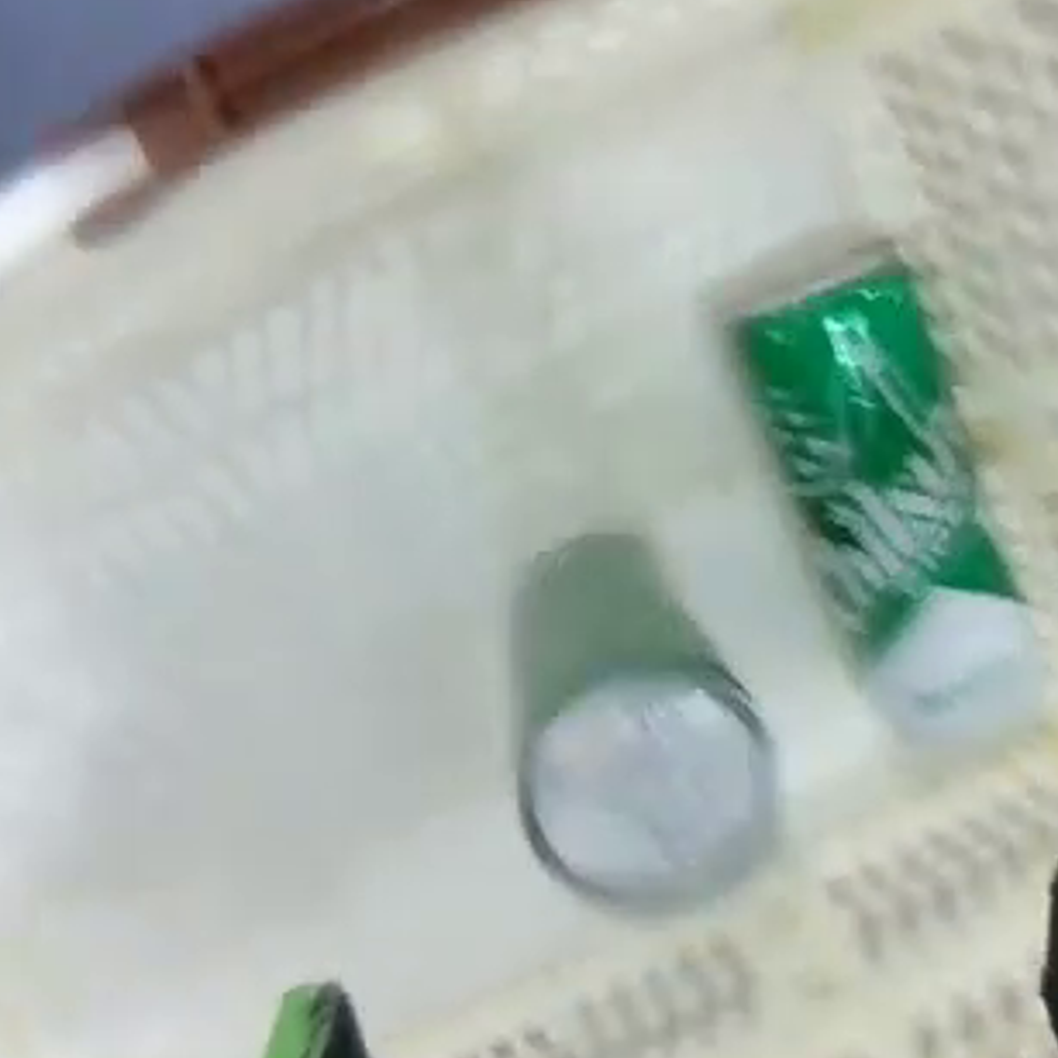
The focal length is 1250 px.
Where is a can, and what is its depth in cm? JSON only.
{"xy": [835, 349], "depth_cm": 29.6}
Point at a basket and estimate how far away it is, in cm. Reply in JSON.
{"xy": [56, 718], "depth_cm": 34.7}
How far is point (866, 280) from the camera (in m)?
0.294
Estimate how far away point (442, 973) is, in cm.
38.9
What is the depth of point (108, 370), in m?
0.320
